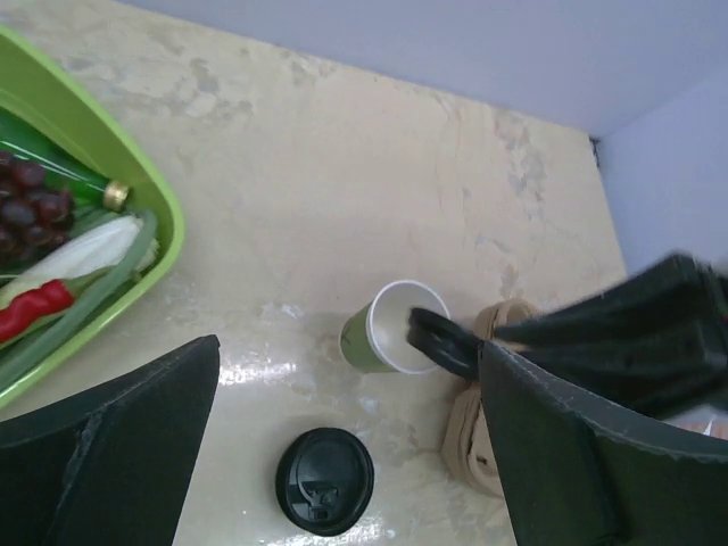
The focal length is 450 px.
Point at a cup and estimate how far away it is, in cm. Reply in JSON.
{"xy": [372, 340], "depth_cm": 40.4}
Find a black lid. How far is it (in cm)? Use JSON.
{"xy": [324, 477], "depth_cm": 41.4}
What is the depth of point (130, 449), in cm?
9.2
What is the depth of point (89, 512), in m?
0.079
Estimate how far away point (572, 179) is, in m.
0.791
